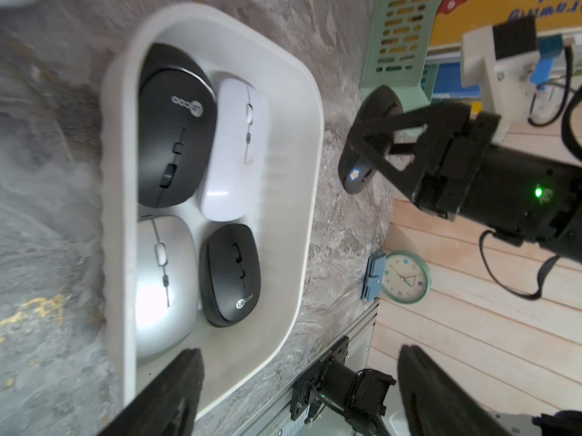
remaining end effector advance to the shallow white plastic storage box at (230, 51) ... 0.14 metres
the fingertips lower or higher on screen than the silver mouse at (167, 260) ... lower
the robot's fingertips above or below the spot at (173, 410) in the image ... above
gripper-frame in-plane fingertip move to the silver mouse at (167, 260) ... left 0.09 metres / down 0.03 metres
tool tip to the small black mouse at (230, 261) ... 0.15 metres
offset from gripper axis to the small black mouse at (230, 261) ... left 0.06 metres / down 0.06 metres
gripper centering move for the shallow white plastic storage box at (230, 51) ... left 0.05 metres / up 0.10 metres
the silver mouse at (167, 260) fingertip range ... 0.13 metres
